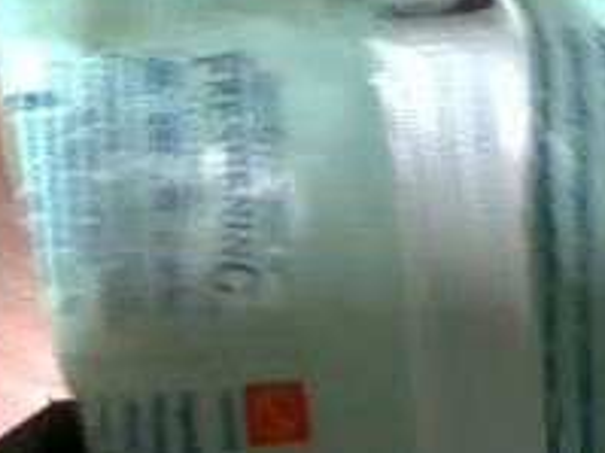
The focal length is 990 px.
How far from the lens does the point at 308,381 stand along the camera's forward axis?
0.280 feet

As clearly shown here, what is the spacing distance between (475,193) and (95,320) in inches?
1.31

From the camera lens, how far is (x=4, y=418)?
0.381 ft

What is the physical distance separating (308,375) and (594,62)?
36 mm

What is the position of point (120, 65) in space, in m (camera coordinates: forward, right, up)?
(0.086, -0.015, 0.014)

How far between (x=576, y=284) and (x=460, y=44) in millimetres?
23

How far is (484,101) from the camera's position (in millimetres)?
81

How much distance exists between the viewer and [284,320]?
85mm

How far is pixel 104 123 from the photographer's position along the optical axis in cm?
8.6

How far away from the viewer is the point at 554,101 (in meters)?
0.081

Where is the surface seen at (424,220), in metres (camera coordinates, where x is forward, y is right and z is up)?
(0.083, 0.010, 0.001)

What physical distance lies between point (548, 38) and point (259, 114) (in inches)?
0.99

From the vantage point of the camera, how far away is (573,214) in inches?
3.21

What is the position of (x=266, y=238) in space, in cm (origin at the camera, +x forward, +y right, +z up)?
(8.5, -0.3, -0.1)

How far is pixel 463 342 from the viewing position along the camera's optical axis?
8.3 centimetres

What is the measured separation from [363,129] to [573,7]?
21mm

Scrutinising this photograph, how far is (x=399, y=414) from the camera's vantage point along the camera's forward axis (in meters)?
0.085

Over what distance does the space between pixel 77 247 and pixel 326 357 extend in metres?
0.023
